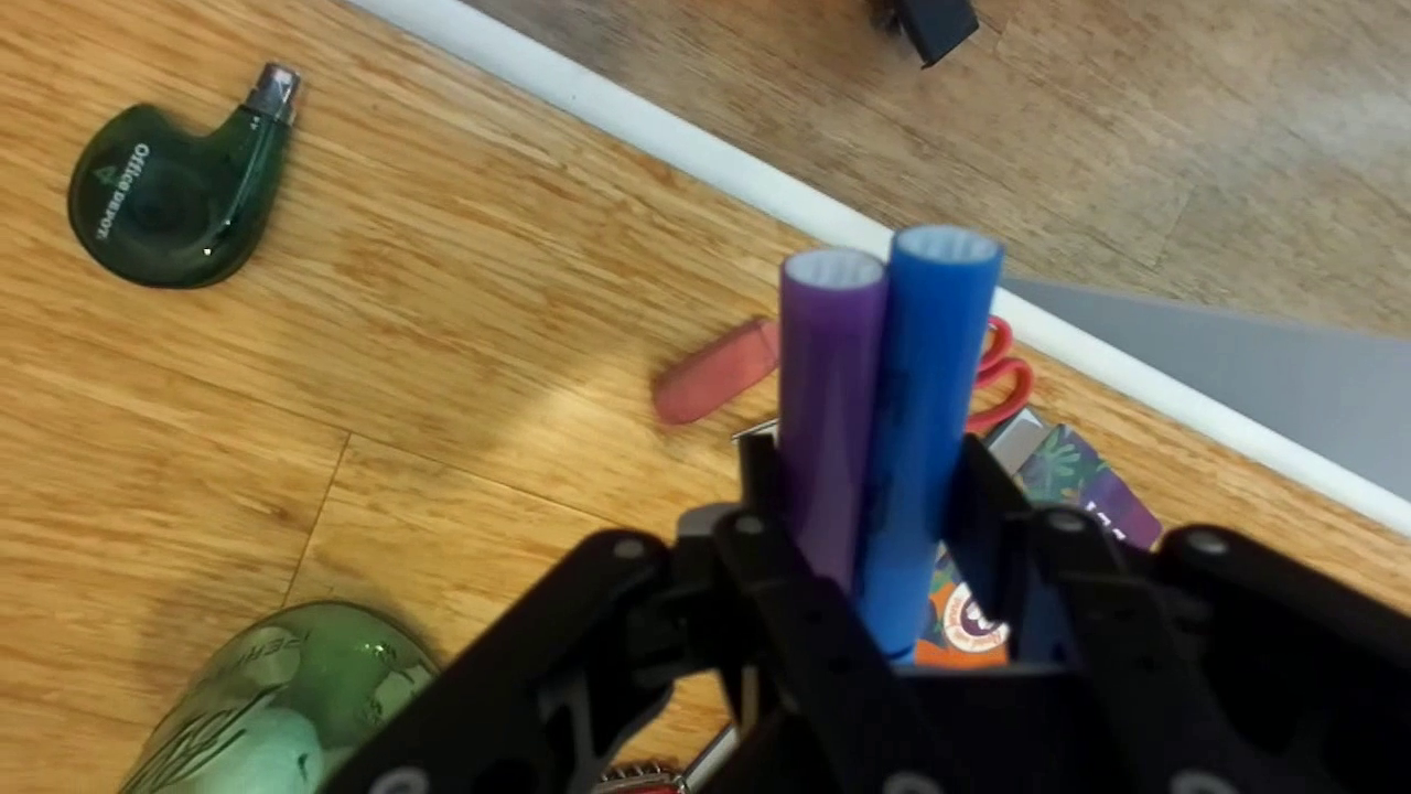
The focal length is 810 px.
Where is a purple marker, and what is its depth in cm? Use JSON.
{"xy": [828, 374], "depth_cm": 13.7}
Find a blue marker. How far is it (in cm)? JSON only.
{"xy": [937, 354], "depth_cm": 13.5}
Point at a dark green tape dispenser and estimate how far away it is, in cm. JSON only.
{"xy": [167, 210], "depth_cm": 25.3}
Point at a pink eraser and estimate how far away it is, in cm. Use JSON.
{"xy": [717, 372], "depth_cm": 31.0}
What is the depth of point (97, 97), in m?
0.258
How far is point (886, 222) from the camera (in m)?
1.100
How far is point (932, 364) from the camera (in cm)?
13.6
